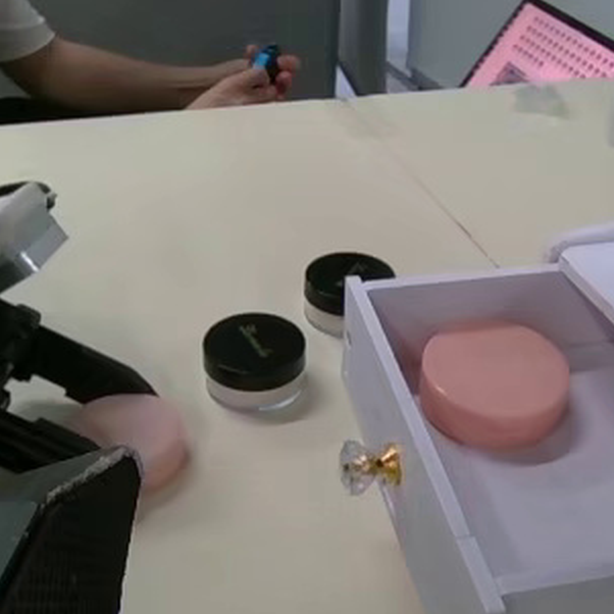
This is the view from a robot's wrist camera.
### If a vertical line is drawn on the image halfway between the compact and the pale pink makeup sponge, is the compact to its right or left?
Left.

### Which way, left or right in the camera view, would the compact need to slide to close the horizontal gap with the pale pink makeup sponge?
Right.

